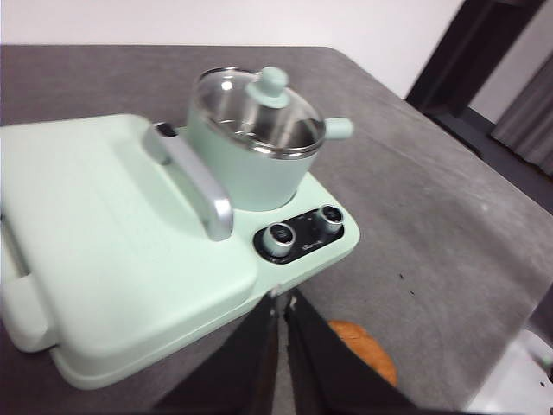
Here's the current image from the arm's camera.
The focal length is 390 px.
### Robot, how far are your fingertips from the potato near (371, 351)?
295 mm

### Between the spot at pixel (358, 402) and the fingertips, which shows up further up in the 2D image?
the fingertips

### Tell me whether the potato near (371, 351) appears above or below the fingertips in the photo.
below

